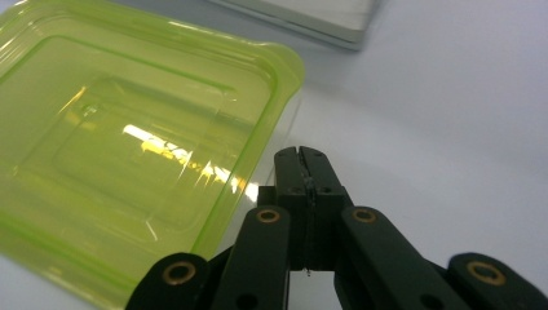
The camera is separated from the yellow-green translucent container near (x=129, y=149) by 6.4 in.
Comparing the spot at pixel (x=354, y=92) and the spot at pixel (x=115, y=237), the more distant object is the spot at pixel (x=354, y=92).
The range from the camera to the spot at pixel (x=370, y=87) is 6.9 in.
Between the spot at pixel (x=316, y=107) and the spot at pixel (x=171, y=261), the one lying at greater depth is the spot at pixel (x=316, y=107).
Of the two, the spot at pixel (x=144, y=80) and the spot at pixel (x=253, y=169), the one nearest the camera is the spot at pixel (x=253, y=169).
